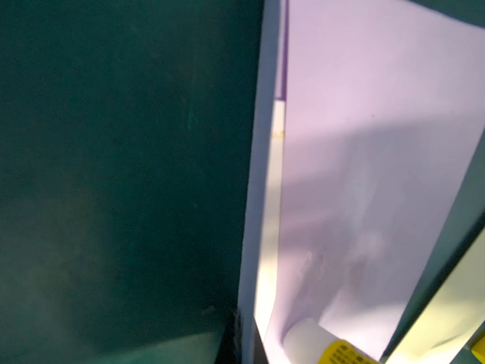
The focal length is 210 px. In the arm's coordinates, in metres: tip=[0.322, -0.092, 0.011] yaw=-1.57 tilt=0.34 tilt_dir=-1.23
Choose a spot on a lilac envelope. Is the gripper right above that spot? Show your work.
Lilac envelope: pixel (385, 118)
Spot straight below the gripper: (241, 308)
Offset right in the image ~ 0.056 m
Offset up in the image ~ 0.076 m
Image right, in the arm's axes = (cos(yaw), sin(yaw)) = (cos(-1.57), sin(-1.57)) = (0.001, -1.000)
Image up, in the arm's axes = (-sin(yaw), cos(yaw)) = (1.000, 0.001)
Move = offset right * image right + offset up * image up = 0.056 * (0.001, -1.000) + 0.076 * (1.000, 0.001) = (0.076, -0.056) m
New position = tip + move = (0.322, -0.092) + (0.076, -0.056) = (0.398, -0.148) m
Distance to move = sqrt(0.076**2 + (-0.056)**2) = 0.094 m
Lined up (within 0.02 m)? 0.094 >= 0.02, so no
